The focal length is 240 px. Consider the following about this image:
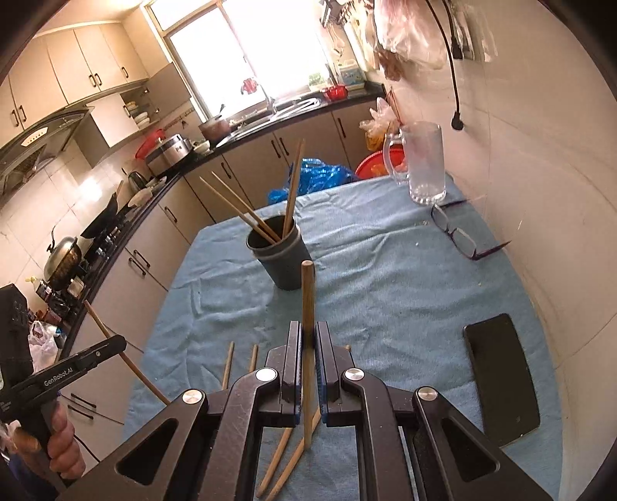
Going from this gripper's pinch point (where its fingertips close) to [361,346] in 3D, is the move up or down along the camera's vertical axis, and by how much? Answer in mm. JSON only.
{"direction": "down", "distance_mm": 66}

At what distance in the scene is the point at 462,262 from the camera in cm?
30.4

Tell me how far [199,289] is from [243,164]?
1180 millimetres

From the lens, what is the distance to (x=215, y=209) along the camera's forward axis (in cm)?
167.8

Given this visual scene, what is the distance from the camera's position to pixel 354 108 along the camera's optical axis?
1.120 m

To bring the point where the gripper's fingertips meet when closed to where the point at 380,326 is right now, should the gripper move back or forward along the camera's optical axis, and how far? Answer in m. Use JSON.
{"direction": "forward", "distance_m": 0.167}

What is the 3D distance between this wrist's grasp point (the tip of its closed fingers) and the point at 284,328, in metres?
0.227

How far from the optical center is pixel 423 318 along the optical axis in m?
0.277

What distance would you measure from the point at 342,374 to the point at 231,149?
1549mm

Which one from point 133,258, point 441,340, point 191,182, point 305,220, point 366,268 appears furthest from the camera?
point 191,182

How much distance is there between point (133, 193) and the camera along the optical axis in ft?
4.879

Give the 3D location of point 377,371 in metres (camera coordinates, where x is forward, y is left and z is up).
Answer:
(0.256, -0.088, -0.126)

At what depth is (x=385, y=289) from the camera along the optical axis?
12.99 inches

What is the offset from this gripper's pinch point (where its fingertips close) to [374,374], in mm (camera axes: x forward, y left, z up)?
(126, -83, -93)

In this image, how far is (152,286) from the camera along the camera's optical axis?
1.076m

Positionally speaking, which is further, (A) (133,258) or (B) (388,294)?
(A) (133,258)

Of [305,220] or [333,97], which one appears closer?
[305,220]

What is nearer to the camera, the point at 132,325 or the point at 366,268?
the point at 366,268

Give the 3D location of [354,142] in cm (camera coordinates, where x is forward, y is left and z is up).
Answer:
(127.4, -30.1, 75.2)

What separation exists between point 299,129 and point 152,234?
1048 millimetres

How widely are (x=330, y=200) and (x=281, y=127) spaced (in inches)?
38.67

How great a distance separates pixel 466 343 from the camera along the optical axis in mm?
228

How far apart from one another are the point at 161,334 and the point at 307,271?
46.7 centimetres

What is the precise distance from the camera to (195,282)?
50.7 centimetres

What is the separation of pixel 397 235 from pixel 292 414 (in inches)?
14.79

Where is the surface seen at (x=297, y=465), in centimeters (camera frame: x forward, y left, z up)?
(20.2, 0.8, -23.1)

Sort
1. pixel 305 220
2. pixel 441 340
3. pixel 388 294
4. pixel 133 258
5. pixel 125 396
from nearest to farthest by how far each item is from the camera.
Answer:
pixel 441 340 < pixel 388 294 < pixel 305 220 < pixel 125 396 < pixel 133 258
